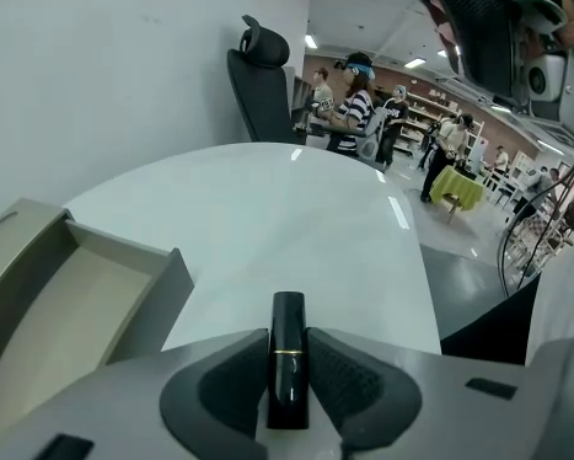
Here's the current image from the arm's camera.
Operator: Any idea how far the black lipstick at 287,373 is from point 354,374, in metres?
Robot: Close to 0.047 metres.
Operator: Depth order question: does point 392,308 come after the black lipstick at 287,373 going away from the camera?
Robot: Yes
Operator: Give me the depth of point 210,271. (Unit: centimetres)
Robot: Depth: 14.8 centimetres.
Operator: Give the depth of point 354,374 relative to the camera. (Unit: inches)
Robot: It's 2.5 inches away.
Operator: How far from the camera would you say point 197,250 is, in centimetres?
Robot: Roughly 16.4 centimetres.
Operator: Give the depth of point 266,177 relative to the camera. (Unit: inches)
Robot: I'd say 11.6 inches.
